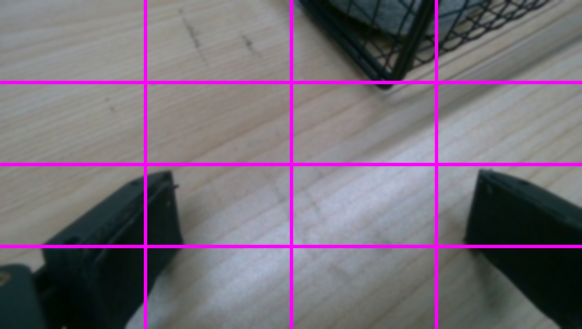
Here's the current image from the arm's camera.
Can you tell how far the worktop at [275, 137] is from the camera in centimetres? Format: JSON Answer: {"result_cm": 11.2}
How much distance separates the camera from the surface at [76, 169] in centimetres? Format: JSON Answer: {"result_cm": 10.6}
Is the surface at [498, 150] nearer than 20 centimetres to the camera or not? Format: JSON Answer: {"result": true}
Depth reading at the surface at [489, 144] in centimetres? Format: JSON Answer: {"result_cm": 11.0}
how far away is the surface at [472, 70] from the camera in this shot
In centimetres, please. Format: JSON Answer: {"result_cm": 12.6}
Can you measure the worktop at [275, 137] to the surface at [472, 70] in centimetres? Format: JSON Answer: {"result_cm": 9.0}
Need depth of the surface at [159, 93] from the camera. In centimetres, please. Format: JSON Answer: {"result_cm": 12.1}
